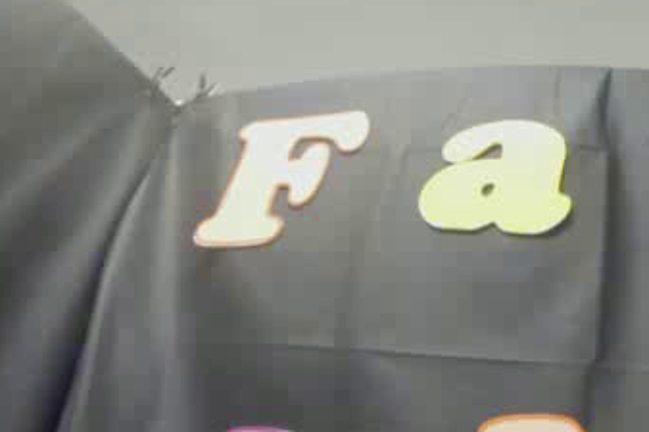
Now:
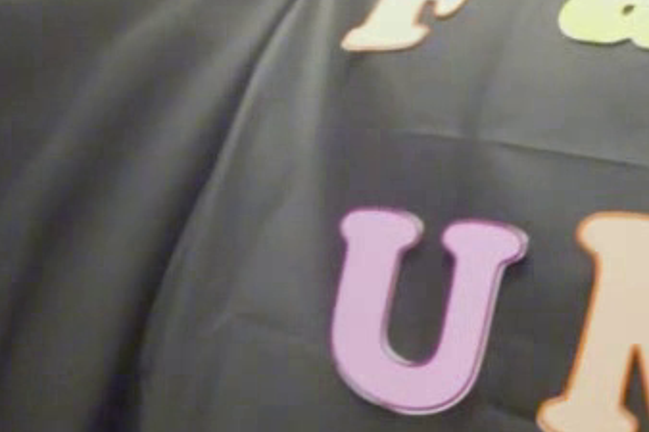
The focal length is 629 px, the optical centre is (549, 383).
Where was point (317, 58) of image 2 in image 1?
[169, 254]
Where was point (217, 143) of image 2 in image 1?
[75, 347]
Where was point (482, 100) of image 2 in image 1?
[352, 302]
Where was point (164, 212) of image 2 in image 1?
[32, 426]
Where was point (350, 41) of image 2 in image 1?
[202, 234]
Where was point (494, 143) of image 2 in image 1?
[371, 351]
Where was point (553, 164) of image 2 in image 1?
[436, 368]
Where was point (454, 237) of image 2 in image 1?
out of view
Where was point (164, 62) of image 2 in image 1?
[15, 256]
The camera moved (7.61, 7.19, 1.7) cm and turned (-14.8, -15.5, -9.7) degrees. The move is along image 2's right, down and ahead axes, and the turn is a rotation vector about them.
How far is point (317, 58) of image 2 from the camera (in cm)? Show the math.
Match in image 1: (169, 254)
Lens distortion: too large to triangulate
Depth ~ 82.3 cm
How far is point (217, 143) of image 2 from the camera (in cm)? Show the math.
Match in image 1: (75, 347)
Lens distortion: too large to triangulate
Depth ~ 87.3 cm
